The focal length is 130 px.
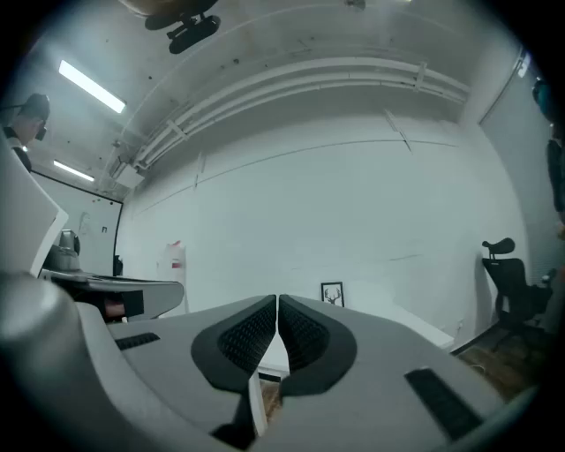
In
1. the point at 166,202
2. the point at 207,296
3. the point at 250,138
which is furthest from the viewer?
the point at 166,202

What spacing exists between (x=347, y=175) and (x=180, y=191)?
2139mm

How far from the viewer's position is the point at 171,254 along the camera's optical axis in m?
1.27

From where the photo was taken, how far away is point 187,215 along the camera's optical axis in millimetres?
1494

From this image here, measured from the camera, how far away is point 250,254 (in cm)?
113.2

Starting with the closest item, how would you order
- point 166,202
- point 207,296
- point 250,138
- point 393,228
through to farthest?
1. point 393,228
2. point 207,296
3. point 250,138
4. point 166,202

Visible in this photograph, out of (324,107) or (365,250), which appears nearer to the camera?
(365,250)

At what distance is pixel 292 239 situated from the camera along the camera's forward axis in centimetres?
105.2

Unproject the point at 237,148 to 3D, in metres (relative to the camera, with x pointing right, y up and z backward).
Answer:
(-0.531, 0.974, -1.461)

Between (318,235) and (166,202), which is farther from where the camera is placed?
(166,202)

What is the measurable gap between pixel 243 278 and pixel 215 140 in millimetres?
1915

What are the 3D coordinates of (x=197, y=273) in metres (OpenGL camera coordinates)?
(-0.912, -0.499, -1.273)

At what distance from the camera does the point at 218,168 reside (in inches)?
58.46

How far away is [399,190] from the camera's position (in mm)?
868

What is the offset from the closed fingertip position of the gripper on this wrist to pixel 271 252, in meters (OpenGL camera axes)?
(-0.071, -0.149, -0.976)

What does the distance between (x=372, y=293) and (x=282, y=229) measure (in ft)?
2.77

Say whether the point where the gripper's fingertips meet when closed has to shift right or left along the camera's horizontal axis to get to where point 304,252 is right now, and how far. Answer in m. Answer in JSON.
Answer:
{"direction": "right", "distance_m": 0.185}

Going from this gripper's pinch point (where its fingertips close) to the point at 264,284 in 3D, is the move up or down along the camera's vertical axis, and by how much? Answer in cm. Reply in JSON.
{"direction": "down", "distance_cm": 41.7}

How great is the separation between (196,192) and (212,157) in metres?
0.53

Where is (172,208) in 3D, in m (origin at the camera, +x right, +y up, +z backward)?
(-1.607, 0.279, -1.647)

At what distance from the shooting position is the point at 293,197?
1126 mm

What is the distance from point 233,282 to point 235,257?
228 mm

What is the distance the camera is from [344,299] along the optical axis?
0.84 metres

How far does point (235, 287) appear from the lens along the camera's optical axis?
111.1 centimetres

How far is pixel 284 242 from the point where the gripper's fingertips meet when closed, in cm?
96.3

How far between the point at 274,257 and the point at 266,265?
9.6 cm

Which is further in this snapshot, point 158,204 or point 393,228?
point 158,204
